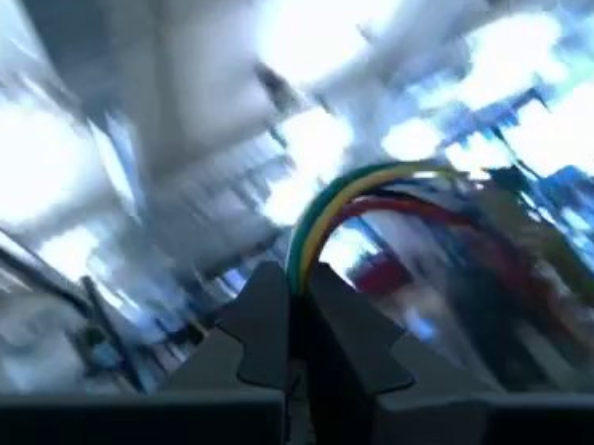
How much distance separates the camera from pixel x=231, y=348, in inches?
3
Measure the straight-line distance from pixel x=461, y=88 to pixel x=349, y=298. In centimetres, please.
387
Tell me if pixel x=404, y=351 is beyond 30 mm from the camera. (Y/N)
Y.
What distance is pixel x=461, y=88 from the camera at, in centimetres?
367
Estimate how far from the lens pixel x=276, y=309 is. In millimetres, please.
81
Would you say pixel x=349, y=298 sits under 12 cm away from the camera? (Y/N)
Y.
